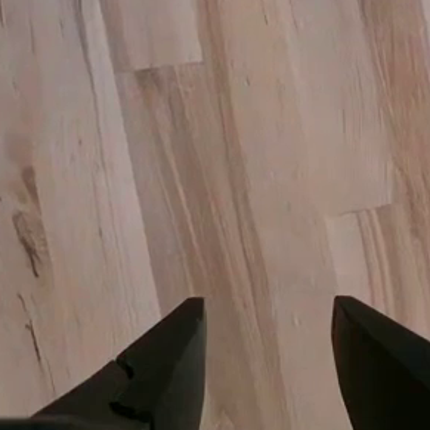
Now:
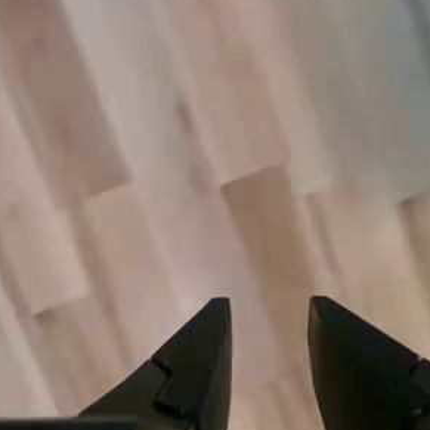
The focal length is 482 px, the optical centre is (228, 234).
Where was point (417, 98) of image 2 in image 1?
out of view
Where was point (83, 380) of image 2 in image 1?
[174, 157]
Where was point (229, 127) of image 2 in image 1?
out of view
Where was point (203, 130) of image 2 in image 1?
out of view
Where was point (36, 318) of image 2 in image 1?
[135, 73]
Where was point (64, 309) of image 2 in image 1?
[169, 71]
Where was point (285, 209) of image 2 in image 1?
[416, 24]
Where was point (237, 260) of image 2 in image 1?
[362, 63]
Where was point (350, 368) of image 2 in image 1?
on the gripper
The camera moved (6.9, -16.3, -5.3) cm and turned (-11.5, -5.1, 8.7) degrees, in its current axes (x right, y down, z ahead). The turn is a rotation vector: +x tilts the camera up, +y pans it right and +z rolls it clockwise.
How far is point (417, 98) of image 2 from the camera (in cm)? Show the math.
Same point in image 1: out of view, so can't triangulate
Depth by eye ~ 27.2 cm
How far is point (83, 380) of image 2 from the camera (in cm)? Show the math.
Same point in image 1: (174, 157)
Lens distortion: small
With the camera's turn undone = (174, 157) rotated by (11.5, 5.1, -8.7) degrees = (196, 61)
Disparity in y = 61 - 380 = -319 px
Pixels from centre = 61 - 234 = -173 px
Depth = (focal length * move down - pixels from centre * move ahead) / disparity = (482 * (-16.3) - (-173) * (-5.3)) / (-319) = (-7856.6 - 916.9) / (-319) = -8773.5 / (-319) = 27.5 cm
